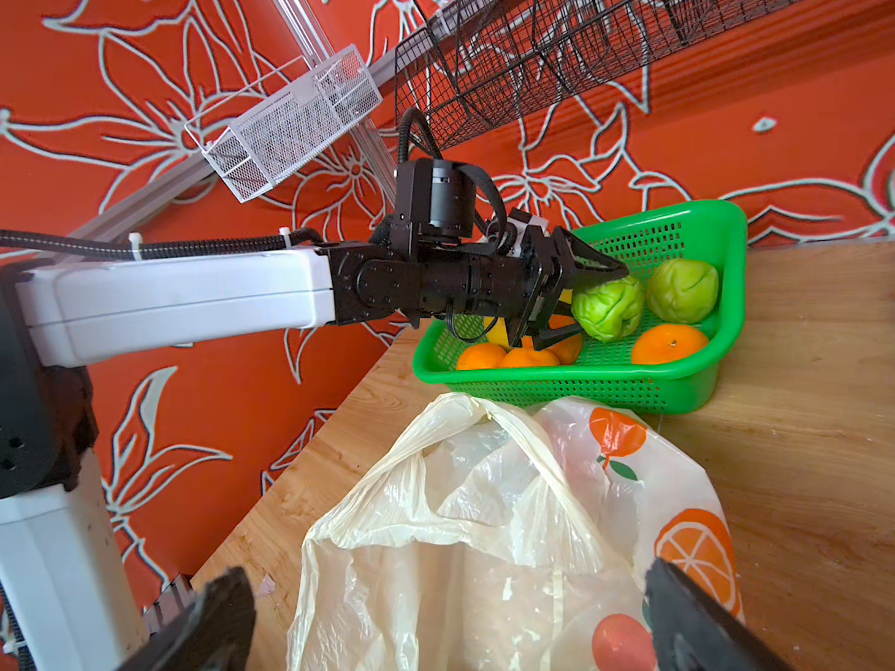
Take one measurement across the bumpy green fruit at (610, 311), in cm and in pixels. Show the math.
True size ≈ 7.7 cm
Opposite edges: (577, 321), (644, 301)
Size in the image = sqrt((644 - 577)^2 + (321 - 301)^2) = 70 px
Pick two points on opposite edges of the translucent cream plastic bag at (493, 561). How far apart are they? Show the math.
True size ≈ 28.4 cm
Opposite edges: (302, 561), (733, 561)
Size in the image = 733 - 302 = 431 px
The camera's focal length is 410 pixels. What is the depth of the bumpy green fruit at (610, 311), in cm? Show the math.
Distance from the camera = focal length * true size / size in the image = 410 * 7.7 / 70 = 45.1 cm
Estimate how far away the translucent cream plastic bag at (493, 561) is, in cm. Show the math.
Distance from the camera = focal length * true size / size in the image = 410 * 28.4 / 431 = 27.0 cm
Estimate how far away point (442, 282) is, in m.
0.37
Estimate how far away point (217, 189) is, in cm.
66.2
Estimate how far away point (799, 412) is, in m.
0.36
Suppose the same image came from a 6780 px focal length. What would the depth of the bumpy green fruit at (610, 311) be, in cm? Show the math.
Distance from the camera = focal length * true size / size in the image = 6780 * 7.7 / 70 = 745.8 cm
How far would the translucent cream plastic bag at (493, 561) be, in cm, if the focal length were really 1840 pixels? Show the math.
Distance from the camera = focal length * true size / size in the image = 1840 * 28.4 / 431 = 121.2 cm
